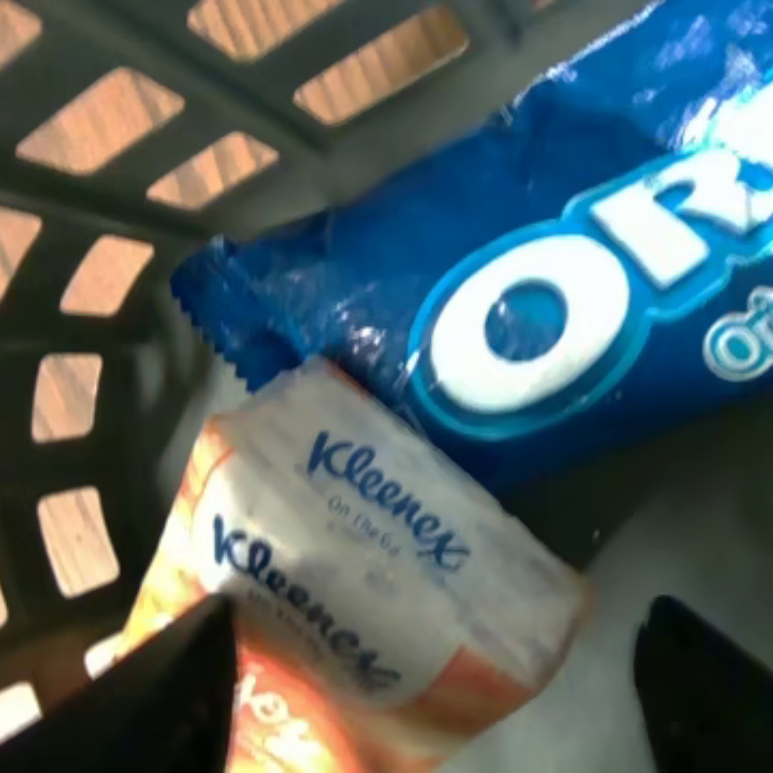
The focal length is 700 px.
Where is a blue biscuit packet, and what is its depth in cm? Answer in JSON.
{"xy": [754, 179], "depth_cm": 9.5}
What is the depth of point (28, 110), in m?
0.09
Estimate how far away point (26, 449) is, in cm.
12.6
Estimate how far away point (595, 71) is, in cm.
10.6
